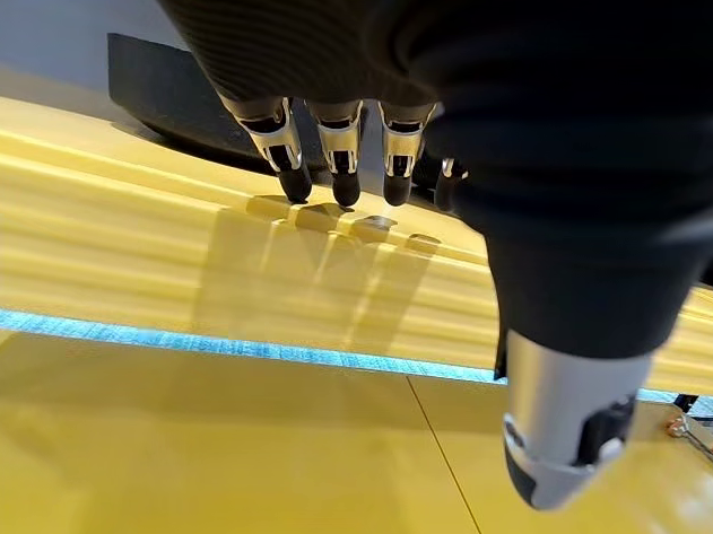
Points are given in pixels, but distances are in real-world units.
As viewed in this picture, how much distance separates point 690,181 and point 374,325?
11.7 cm

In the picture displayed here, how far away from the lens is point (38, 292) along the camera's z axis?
12.2 cm

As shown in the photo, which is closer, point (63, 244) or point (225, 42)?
point (225, 42)

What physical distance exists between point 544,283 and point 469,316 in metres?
0.107

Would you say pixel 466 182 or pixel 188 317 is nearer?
pixel 466 182

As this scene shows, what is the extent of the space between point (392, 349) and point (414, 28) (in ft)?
0.407

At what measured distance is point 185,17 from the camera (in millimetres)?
73

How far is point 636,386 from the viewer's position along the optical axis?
0.198 ft

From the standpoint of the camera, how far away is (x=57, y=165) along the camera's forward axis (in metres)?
0.124

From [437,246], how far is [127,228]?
0.118 m

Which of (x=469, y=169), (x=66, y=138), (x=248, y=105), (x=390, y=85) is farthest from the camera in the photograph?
(x=66, y=138)

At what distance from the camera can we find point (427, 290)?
0.152m

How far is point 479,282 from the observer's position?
155 millimetres

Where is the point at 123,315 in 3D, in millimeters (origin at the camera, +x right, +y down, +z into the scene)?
(-84, 18, 129)

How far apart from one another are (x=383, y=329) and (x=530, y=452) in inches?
3.45

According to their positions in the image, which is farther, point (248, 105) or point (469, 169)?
point (248, 105)

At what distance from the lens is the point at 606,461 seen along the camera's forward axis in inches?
2.56

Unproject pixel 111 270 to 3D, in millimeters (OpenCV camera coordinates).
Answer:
(-86, 1, 126)

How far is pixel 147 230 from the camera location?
0.126m

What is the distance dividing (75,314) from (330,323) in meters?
0.091

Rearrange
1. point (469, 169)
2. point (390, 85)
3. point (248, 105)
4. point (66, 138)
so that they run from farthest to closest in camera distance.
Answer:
point (66, 138)
point (248, 105)
point (390, 85)
point (469, 169)

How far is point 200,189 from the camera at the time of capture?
141 millimetres

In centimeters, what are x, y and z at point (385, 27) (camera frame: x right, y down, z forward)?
(0.5, -3.7, 5.8)
